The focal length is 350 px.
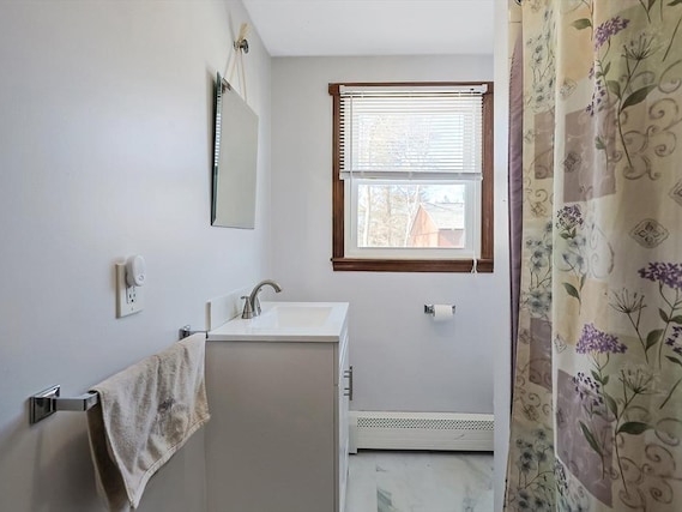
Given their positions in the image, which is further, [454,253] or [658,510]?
[454,253]

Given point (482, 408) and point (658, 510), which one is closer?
point (658, 510)

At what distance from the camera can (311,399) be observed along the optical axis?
1.20 meters

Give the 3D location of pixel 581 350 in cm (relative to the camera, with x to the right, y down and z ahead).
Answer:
(41, 16, 58)

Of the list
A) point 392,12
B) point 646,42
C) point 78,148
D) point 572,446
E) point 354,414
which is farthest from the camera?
point 354,414

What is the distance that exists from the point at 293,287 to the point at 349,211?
0.58m

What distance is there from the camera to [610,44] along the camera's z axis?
1.69ft

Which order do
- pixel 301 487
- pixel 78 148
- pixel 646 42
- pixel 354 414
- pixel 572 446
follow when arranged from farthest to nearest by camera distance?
1. pixel 354 414
2. pixel 301 487
3. pixel 78 148
4. pixel 572 446
5. pixel 646 42

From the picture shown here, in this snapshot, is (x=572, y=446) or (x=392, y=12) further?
(x=392, y=12)

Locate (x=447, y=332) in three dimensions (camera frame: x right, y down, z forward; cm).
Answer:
(65, 46, 210)

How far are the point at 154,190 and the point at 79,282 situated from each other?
13.3 inches

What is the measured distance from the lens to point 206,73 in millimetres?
1295

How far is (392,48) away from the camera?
6.64 ft

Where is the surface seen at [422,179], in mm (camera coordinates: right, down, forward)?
(496, -464, 2107)

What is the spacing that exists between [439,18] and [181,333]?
6.07ft

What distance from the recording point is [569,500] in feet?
1.96

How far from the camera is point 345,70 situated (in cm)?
213

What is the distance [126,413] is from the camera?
2.39 ft

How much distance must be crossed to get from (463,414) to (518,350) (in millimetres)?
1489

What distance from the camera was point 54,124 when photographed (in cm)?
67

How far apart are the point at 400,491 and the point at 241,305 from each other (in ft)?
4.04

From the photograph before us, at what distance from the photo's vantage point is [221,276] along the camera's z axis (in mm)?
1437

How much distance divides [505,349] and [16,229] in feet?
3.80
